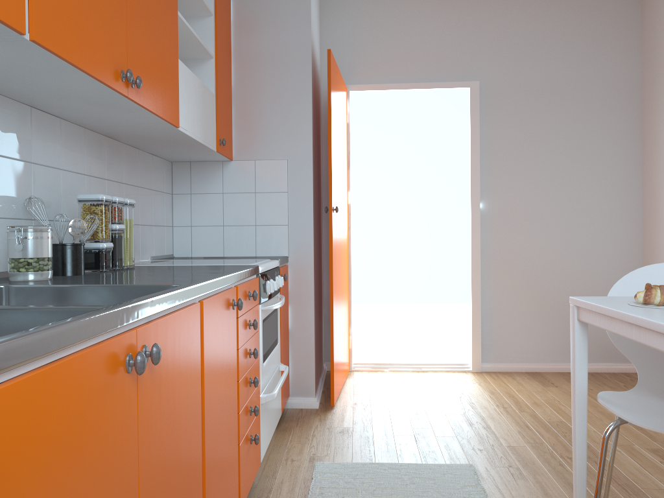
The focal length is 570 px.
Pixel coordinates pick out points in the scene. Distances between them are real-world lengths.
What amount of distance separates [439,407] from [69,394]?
9.11 ft

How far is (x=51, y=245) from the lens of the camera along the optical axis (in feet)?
5.25

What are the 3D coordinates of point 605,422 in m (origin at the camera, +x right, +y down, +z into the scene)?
(1.50, 0.93, 2.96)

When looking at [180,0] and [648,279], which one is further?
[180,0]

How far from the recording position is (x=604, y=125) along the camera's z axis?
158 inches

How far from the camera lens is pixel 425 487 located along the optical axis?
220 cm

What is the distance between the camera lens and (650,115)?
3.89m

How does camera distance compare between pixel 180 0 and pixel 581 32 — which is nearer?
pixel 180 0

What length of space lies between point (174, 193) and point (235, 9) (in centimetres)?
111

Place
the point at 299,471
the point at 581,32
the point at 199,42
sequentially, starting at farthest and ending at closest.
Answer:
the point at 581,32 > the point at 199,42 > the point at 299,471

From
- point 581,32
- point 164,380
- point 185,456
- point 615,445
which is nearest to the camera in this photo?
point 164,380

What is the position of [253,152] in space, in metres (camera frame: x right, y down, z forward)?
(-0.35, -0.51, 3.28)

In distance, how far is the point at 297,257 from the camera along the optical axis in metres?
3.27

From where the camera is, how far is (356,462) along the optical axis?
8.13 ft

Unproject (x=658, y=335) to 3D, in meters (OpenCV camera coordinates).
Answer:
(0.80, 0.22, 1.34)

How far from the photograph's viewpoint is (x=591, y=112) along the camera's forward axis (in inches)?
159

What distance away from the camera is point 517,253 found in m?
4.07

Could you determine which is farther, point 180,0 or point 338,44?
point 338,44

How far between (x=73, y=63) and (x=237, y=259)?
1547mm

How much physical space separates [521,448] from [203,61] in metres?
2.41

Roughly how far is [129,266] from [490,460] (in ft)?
5.63

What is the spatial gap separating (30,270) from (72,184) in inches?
27.4

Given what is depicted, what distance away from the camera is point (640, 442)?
8.77 feet
